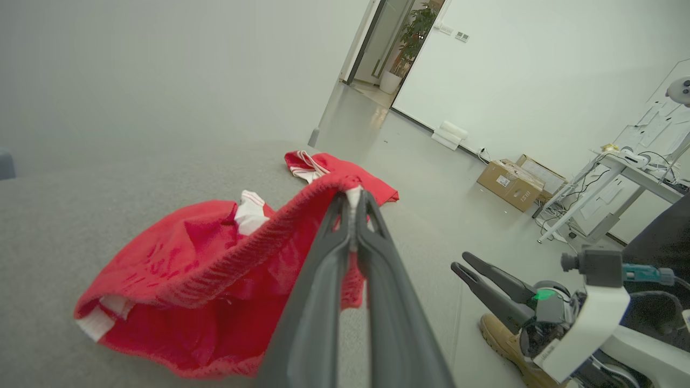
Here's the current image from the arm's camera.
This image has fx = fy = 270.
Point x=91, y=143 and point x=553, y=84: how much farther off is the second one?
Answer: 2.29 m.
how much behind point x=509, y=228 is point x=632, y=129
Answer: 0.67 m.
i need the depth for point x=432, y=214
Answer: 1.59 m.
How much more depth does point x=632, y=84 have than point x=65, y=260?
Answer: 2.32 m.
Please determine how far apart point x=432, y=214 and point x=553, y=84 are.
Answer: 2.52 m.
